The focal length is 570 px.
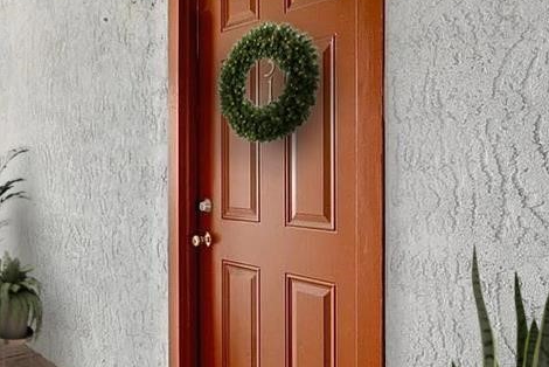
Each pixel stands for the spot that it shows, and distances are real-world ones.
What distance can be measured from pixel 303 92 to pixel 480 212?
705 mm

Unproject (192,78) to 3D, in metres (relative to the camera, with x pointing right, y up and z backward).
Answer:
(-0.35, 0.44, -2.39)

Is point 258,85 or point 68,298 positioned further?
point 68,298

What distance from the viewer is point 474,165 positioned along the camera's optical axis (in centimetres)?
147

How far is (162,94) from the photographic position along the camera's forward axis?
2.47 meters

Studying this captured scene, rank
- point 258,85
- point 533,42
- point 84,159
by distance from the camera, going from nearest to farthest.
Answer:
point 533,42 → point 258,85 → point 84,159

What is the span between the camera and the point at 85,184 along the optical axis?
304 cm

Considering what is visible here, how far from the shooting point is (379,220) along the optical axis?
1.66m

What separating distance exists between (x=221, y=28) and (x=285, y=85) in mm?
542

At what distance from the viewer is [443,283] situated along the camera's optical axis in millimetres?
1540

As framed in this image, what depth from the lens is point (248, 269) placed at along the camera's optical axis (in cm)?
225

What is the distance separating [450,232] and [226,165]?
3.42ft

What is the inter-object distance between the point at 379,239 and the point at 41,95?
2.66 metres

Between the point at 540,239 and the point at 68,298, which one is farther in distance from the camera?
the point at 68,298

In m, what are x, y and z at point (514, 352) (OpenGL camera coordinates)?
(0.56, -0.40, -1.43)

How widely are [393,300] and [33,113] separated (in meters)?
2.86

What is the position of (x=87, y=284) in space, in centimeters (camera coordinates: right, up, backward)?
(-103, -55, -306)

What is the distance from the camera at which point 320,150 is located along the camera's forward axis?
1956mm

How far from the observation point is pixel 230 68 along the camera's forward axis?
6.91 ft

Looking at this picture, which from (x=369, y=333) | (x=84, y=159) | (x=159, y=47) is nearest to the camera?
(x=369, y=333)

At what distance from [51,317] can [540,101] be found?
3.01m

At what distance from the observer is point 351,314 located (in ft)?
6.24

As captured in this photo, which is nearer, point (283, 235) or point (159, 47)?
point (283, 235)
